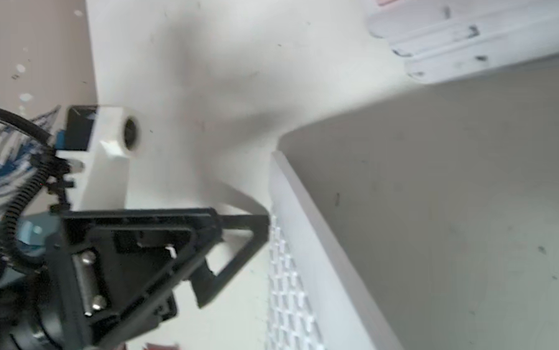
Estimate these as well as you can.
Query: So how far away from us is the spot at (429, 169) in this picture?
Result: 20.7 cm
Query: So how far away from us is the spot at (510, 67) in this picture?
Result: 17.2 cm
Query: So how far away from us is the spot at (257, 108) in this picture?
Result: 30.7 cm
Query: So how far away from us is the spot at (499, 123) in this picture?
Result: 17.9 cm
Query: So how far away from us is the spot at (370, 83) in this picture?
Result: 22.7 cm
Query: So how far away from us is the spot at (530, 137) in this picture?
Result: 17.1 cm
